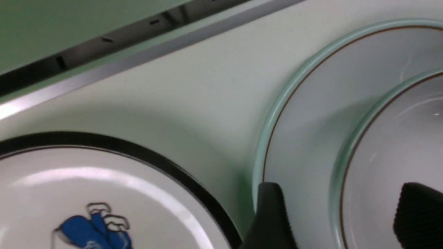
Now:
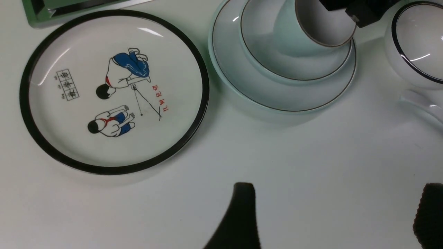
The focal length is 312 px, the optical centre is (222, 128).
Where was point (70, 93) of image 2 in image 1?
out of view
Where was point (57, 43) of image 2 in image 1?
out of view
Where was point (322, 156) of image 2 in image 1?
out of view
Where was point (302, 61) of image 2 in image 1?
out of view
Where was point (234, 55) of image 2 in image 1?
[321, 220]
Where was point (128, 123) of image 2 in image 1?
out of view
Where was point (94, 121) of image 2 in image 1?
out of view
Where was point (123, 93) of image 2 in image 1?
out of view
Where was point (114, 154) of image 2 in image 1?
out of view
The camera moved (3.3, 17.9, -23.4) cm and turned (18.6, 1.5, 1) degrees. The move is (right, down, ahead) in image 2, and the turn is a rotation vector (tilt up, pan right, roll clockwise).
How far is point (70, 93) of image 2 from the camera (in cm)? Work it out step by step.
Same point in image 1: out of view, so can't triangulate
Depth ≈ 33.2 cm
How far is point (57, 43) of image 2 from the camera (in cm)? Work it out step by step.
Same point in image 1: out of view, so can't triangulate
Depth ≈ 33.5 cm
